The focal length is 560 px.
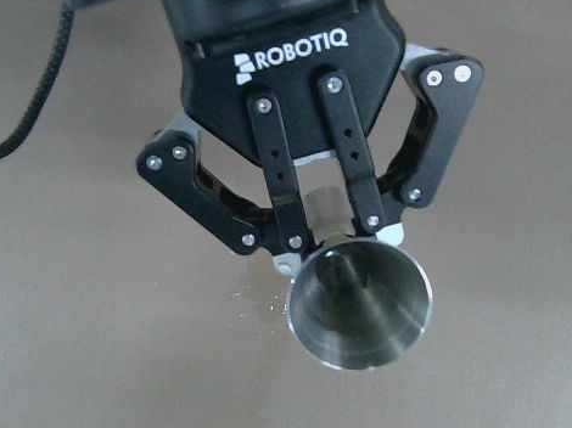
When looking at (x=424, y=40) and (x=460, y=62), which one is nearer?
(x=460, y=62)

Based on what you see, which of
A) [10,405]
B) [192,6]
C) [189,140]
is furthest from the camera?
[10,405]

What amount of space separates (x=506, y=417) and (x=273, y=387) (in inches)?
6.73

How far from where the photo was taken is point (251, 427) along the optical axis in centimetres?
40.0

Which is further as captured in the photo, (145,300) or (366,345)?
(145,300)

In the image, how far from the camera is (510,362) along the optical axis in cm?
40.3

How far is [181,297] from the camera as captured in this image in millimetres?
401

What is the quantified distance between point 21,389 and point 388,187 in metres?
0.323

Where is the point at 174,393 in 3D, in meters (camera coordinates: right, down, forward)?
(-0.080, 0.130, 0.400)

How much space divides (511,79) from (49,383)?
39.7cm

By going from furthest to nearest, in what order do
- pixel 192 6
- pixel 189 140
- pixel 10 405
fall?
pixel 10 405 → pixel 189 140 → pixel 192 6

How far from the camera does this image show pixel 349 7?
0.609ft

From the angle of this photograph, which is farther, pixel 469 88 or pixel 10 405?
pixel 10 405

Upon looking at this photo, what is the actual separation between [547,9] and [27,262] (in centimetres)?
41.3

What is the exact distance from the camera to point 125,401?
1.309 ft

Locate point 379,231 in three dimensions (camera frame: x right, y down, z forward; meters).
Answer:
(0.036, 0.007, 0.218)

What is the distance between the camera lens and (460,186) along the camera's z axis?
1.331 ft

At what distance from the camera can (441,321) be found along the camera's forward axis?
1.323 feet

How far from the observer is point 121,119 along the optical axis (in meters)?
0.404

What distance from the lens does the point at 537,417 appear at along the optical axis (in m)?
0.402

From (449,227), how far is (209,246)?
17.3 cm

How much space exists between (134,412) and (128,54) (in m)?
0.257

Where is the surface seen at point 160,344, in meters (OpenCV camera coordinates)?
(-0.091, 0.094, 0.400)
